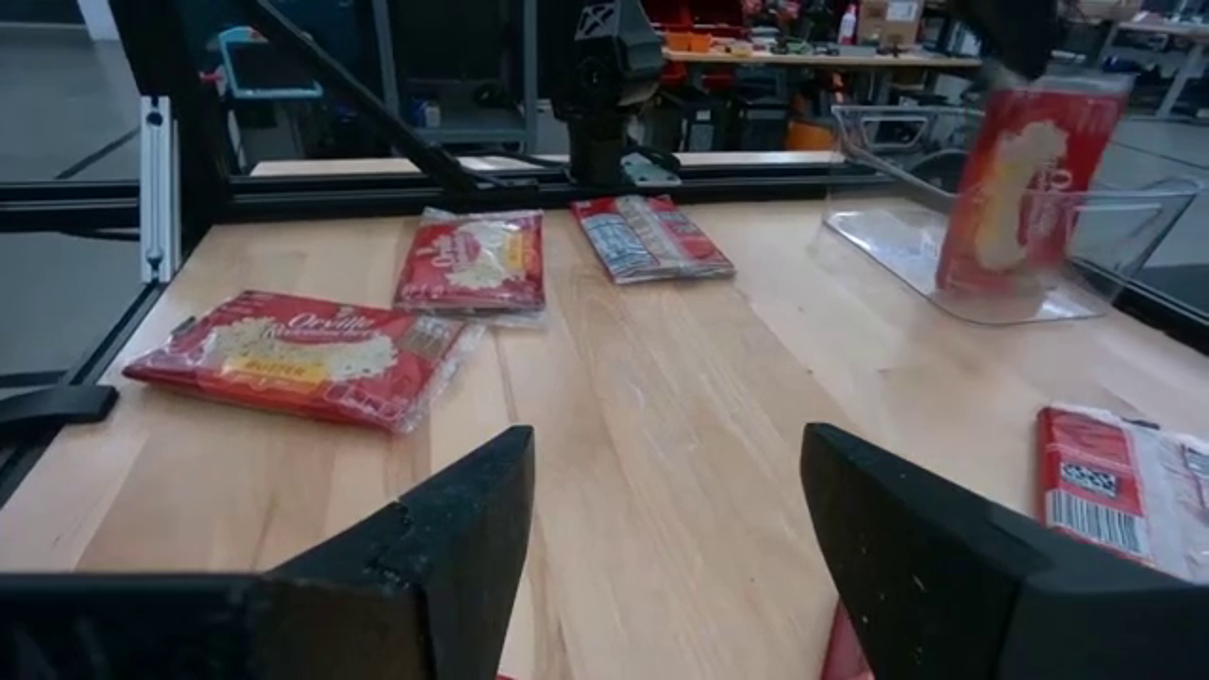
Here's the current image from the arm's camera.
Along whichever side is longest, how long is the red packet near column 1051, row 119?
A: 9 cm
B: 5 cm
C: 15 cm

C

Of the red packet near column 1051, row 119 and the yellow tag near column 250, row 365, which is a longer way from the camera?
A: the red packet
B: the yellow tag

A

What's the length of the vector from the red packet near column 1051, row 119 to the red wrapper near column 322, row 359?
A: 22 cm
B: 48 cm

B

